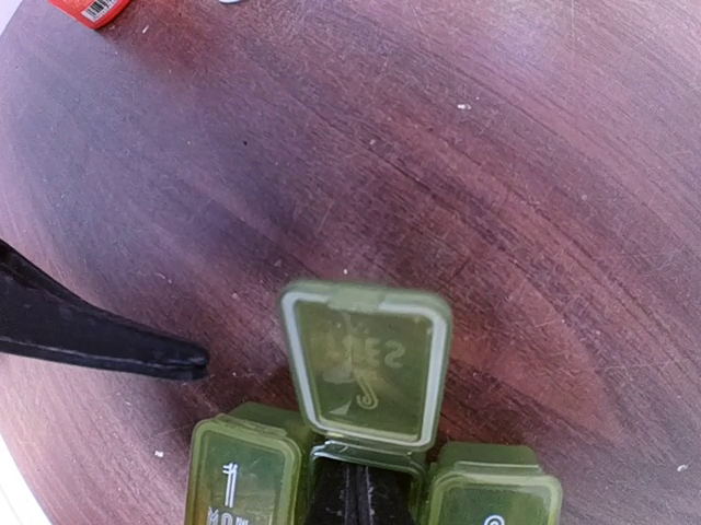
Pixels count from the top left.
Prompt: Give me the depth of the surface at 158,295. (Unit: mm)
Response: 121 mm

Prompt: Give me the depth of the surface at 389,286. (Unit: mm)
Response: 101 mm

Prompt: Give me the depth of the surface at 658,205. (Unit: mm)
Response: 80 mm

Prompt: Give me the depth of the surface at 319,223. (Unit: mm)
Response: 107 mm

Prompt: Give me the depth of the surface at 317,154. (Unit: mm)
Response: 109 mm

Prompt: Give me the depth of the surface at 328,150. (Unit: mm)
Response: 108 mm

